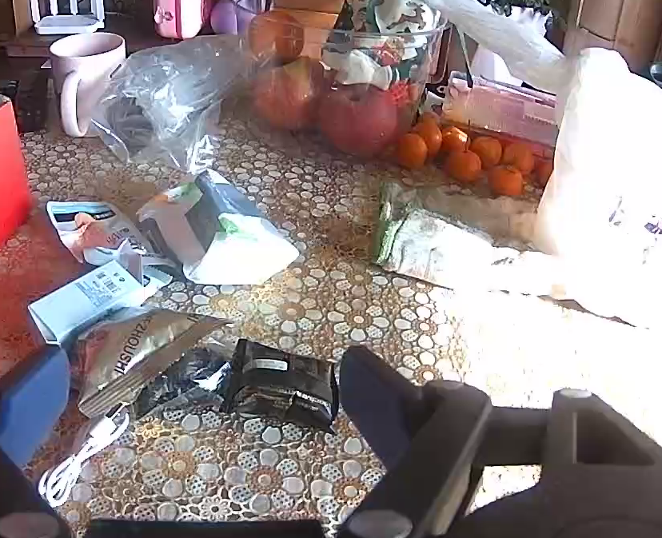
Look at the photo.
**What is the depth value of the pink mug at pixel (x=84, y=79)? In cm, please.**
It's 53.4cm away.

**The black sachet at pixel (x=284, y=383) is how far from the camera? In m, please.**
Roughly 0.339m from the viewpoint.

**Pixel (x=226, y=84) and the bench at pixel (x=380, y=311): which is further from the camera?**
My answer is pixel (x=226, y=84).

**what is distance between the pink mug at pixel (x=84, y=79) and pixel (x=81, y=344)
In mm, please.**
About 332mm apart.

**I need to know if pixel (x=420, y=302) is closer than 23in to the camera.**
Yes.

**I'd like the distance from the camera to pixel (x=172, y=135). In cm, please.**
Roughly 54.4cm.

